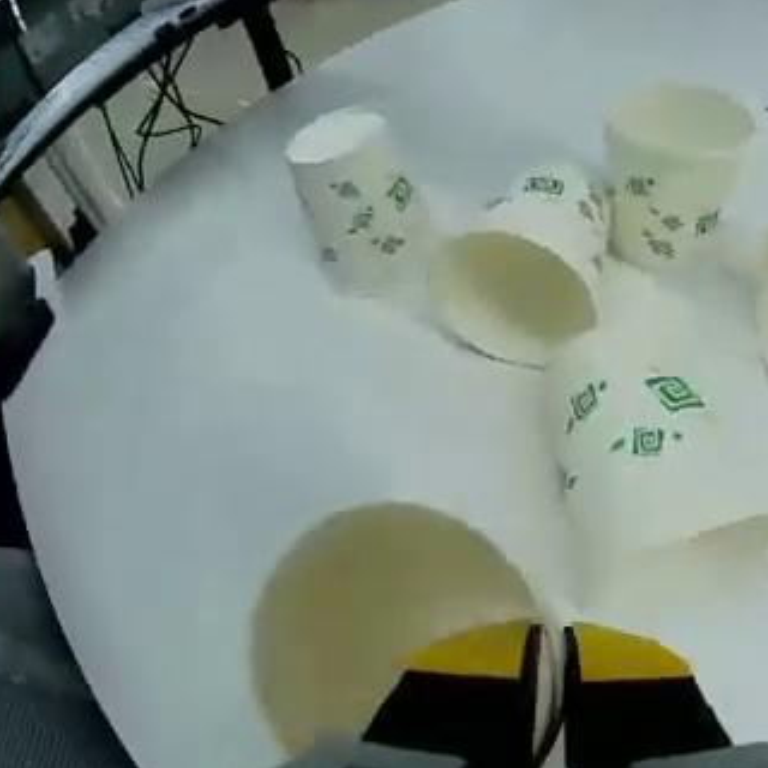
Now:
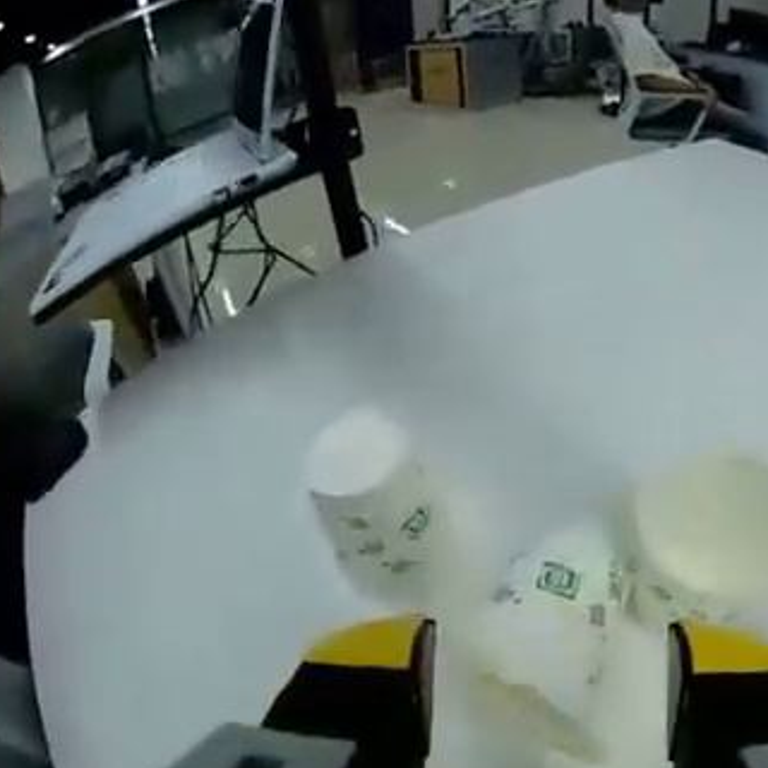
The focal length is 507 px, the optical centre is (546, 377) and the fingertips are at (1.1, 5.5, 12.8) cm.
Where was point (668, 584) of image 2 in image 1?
[648, 165]
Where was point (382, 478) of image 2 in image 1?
[364, 140]
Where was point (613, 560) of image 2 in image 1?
[588, 178]
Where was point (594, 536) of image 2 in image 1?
[568, 166]
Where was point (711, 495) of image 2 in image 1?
[666, 112]
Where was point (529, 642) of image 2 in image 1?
[531, 223]
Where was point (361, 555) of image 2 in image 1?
[351, 236]
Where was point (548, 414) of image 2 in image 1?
[498, 133]
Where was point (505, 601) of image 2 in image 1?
[497, 205]
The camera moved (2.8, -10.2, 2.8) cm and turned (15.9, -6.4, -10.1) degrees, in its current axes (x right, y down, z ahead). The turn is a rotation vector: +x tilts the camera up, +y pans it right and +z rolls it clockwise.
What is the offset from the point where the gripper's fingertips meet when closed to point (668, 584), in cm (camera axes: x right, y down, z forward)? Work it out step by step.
In image 1: (648, 165)
Lens distortion: too large to triangulate
Depth ≈ 18.7 cm
Right of the camera ≈ 4.9 cm
Down from the camera ≈ 8.3 cm
From the fingertips = (right, down, depth) - fingertips = (4.9, 8.3, 18.7) - (1.1, 5.5, 12.8) = (3.8, 2.8, 5.9) cm
Between the fingers? no
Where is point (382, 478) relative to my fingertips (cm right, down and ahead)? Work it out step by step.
In image 1: (364, 140)
Lens distortion: too large to triangulate
Depth ≈ 20.7 cm
Right of the camera ≈ -7.0 cm
Down from the camera ≈ 4.4 cm
From the fingertips = (right, down, depth) - fingertips = (-7.0, 4.4, 20.7) - (1.1, 5.5, 12.8) = (-8.1, -1.1, 7.9) cm
Between the fingers? no
